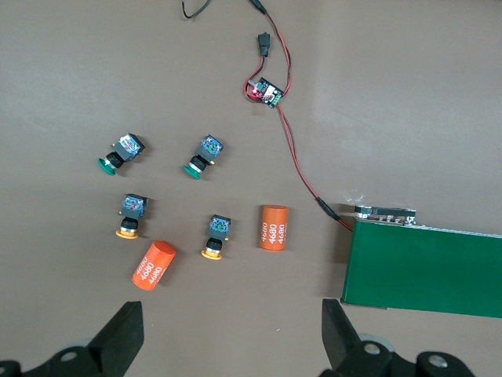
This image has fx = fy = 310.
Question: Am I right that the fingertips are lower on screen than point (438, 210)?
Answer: Yes.

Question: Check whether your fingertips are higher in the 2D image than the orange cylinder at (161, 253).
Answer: No.

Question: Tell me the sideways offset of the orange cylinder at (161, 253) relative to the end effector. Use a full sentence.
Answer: To line the gripper up with the orange cylinder at (161, 253), it needs to move 155 millimeters to the left.

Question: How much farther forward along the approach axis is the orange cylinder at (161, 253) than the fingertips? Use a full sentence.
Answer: The remaining forward travel before the fingers are even with the orange cylinder at (161, 253) is 371 millimeters.

